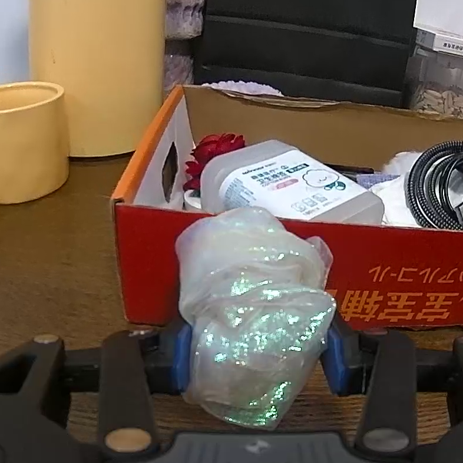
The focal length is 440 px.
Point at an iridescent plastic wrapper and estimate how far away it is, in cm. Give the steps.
Pixel: (256, 305)
Endpoints: (187, 321), (333, 314)
Apparent size = sqrt((333 - 187)**2 + (321 - 314)**2) = 146 px
Physical size ~ 4.1 cm
Depth = focal length * physical size / apparent size = 440 * 4.1 / 146 = 12.4 cm
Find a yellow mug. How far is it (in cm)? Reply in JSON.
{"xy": [10, 130], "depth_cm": 27.8}
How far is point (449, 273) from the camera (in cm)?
20.0
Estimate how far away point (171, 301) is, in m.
0.203
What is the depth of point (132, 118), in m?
0.392
